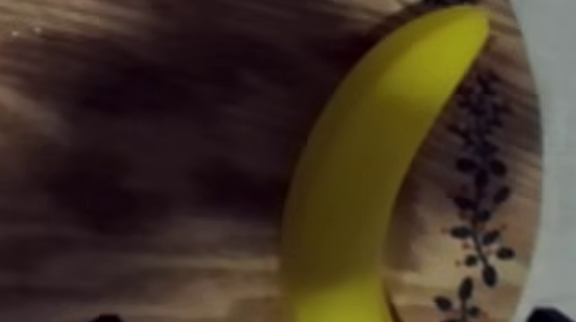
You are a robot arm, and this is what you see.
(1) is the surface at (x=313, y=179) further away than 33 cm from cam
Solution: no
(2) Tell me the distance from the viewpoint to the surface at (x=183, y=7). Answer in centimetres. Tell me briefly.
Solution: Roughly 18.5 cm from the viewpoint.
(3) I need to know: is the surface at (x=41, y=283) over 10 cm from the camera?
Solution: yes
